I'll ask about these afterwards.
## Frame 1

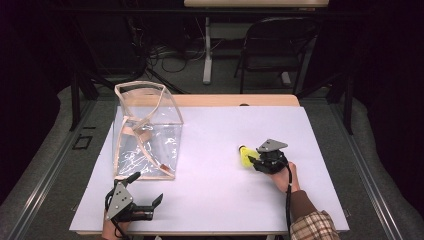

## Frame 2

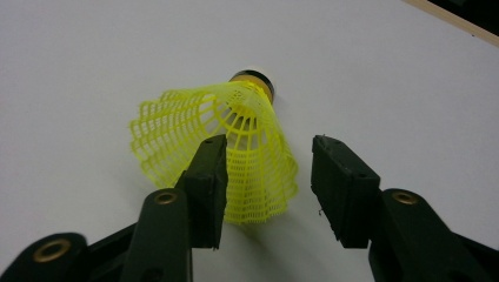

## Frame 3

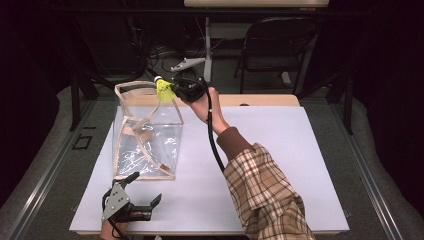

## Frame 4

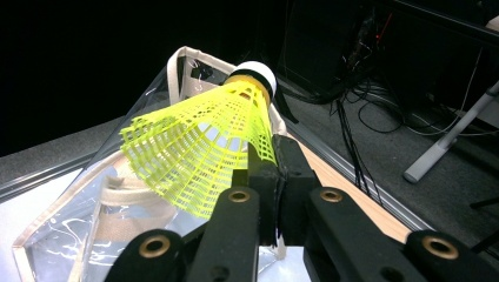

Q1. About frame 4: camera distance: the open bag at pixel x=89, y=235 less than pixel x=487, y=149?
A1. yep

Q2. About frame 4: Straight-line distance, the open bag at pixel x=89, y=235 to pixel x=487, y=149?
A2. 195.4cm

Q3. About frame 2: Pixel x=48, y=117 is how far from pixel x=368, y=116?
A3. 18.5cm

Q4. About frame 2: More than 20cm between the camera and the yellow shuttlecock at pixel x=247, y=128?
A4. nope

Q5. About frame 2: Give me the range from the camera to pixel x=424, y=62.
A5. 20.9cm

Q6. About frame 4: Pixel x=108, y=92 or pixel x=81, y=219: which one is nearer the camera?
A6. pixel x=81, y=219

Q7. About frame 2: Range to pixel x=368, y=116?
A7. 16.7cm

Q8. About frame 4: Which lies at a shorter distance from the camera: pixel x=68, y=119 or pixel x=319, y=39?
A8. pixel x=68, y=119

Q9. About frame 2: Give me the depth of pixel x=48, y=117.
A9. 13.1cm

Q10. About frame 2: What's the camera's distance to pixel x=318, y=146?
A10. 9.1cm

